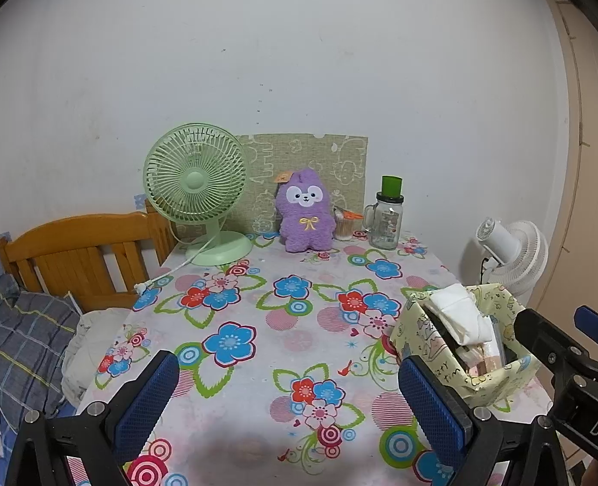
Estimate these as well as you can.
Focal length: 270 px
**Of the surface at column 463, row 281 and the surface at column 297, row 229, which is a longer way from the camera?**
The surface at column 463, row 281.

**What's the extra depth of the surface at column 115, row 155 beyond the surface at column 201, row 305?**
166 millimeters.

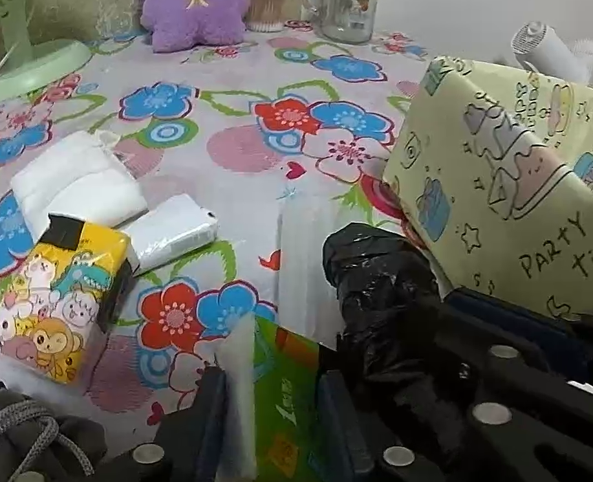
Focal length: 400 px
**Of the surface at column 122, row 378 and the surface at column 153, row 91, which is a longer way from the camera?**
The surface at column 153, row 91.

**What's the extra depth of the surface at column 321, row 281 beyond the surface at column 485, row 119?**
48 millimeters.

